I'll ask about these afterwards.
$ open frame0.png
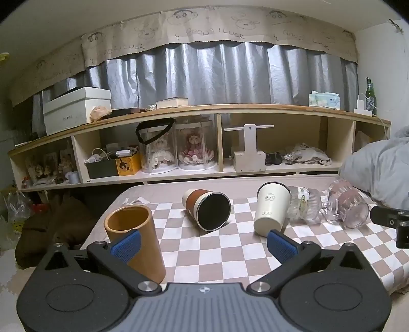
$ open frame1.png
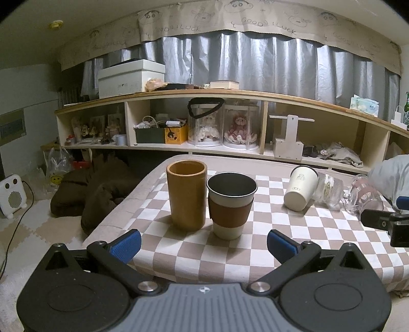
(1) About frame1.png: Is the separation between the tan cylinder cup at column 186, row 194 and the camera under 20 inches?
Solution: Yep
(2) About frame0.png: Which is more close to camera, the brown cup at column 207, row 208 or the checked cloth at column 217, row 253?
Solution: The checked cloth
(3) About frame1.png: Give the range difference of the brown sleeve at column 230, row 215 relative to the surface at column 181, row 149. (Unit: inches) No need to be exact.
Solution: Roughly -25 inches
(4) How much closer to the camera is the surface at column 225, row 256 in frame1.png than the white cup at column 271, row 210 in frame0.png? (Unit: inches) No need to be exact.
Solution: 2 inches
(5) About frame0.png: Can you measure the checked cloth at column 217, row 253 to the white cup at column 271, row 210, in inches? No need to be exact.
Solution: Roughly 5 inches
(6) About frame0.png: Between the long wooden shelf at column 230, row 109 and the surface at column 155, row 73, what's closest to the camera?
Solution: The long wooden shelf at column 230, row 109
